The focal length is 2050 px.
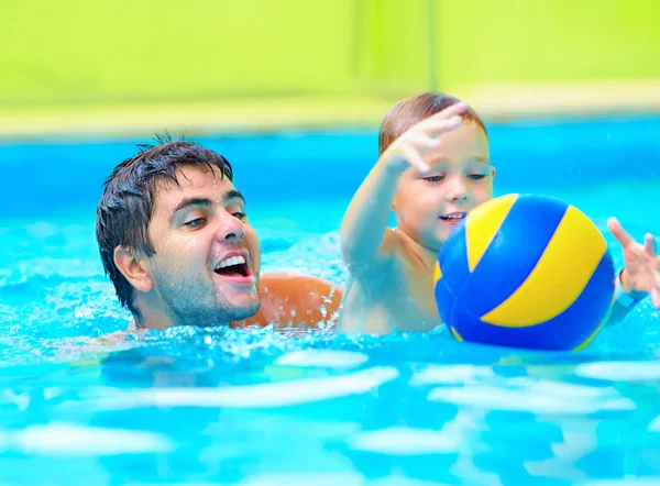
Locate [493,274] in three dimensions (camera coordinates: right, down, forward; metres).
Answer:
(0.39, 0.08, 4.94)

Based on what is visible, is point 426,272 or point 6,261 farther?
point 6,261

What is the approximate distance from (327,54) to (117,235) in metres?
9.35

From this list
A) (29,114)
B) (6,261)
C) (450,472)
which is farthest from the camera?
(29,114)

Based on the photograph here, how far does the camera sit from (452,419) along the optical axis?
4584 millimetres

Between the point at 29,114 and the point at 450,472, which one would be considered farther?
the point at 29,114

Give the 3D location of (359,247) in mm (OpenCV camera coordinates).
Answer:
(76, 13, 5325)

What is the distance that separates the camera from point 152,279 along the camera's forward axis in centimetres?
629

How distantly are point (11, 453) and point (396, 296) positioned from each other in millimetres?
1746

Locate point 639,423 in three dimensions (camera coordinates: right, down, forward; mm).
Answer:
(675, 394, 4459)

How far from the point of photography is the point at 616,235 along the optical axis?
17.2ft

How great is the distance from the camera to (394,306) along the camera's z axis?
587 cm

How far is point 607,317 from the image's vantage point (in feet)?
17.5

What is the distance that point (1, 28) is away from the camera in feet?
48.3

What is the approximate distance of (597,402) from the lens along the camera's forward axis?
4752 millimetres

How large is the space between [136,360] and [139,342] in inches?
16.1

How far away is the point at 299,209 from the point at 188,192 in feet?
20.5

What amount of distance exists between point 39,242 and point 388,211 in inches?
230

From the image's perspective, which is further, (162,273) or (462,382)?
(162,273)

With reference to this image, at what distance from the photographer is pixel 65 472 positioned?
414 cm

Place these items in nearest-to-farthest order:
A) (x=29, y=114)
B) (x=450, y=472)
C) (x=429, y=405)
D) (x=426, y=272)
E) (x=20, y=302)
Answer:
(x=450, y=472), (x=429, y=405), (x=426, y=272), (x=20, y=302), (x=29, y=114)

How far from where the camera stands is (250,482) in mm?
3944

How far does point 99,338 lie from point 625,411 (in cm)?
233
